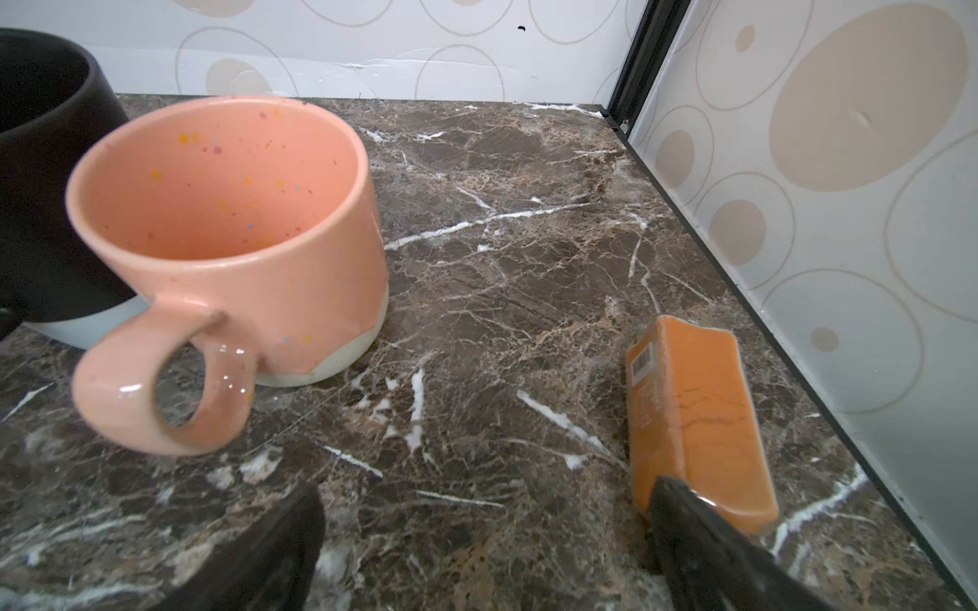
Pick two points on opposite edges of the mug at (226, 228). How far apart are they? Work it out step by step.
Actual span ≈ 12.6 cm
Edges: (222, 97), (233, 438)
Apparent span = √((233 − 222)² + (438 − 97)²) = 341 px
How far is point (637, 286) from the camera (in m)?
0.241
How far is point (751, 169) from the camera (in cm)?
30.6
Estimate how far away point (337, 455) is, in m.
0.158
